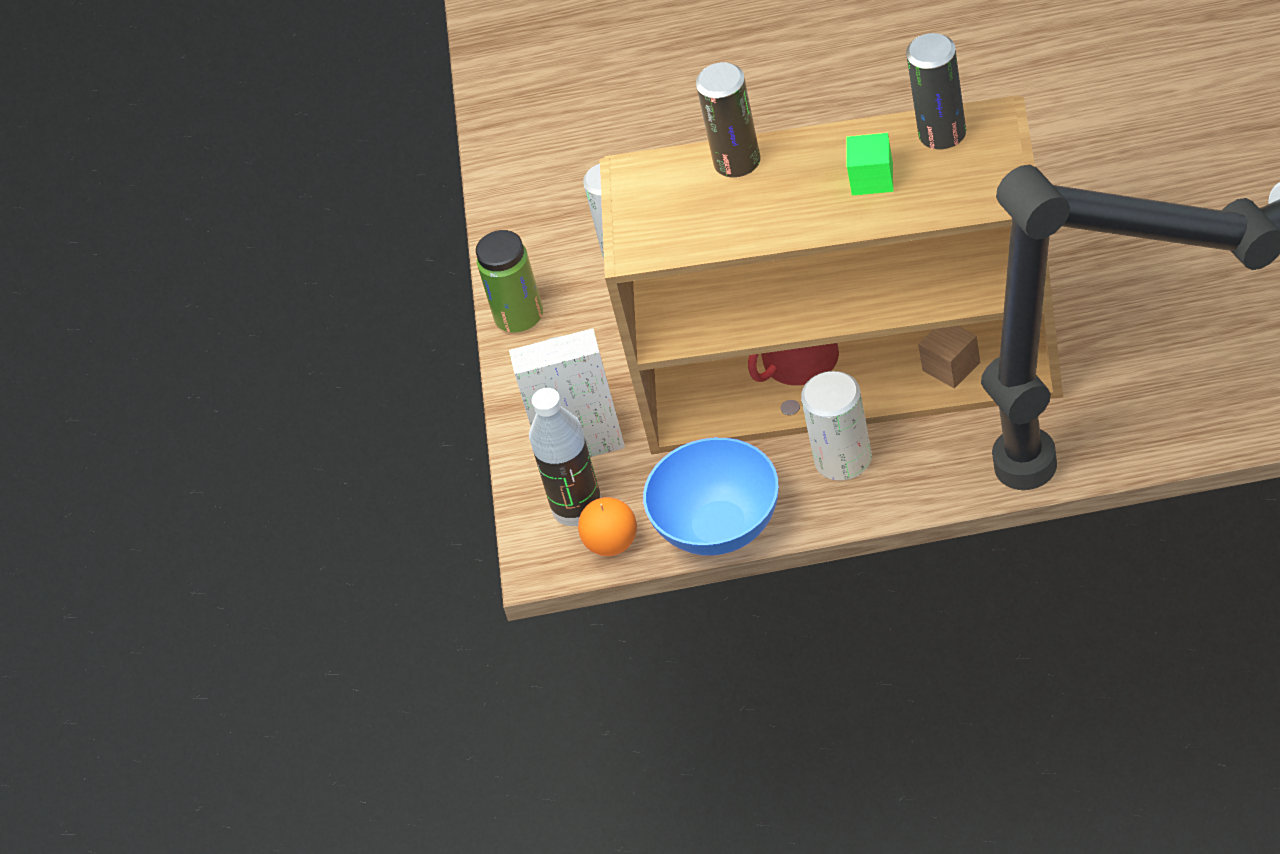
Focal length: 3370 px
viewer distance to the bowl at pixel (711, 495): 3.8 metres.
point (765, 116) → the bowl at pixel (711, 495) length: 0.6 metres.
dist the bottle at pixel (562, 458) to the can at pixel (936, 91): 0.6 metres.
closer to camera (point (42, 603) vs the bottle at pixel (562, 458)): The bottle at pixel (562, 458).
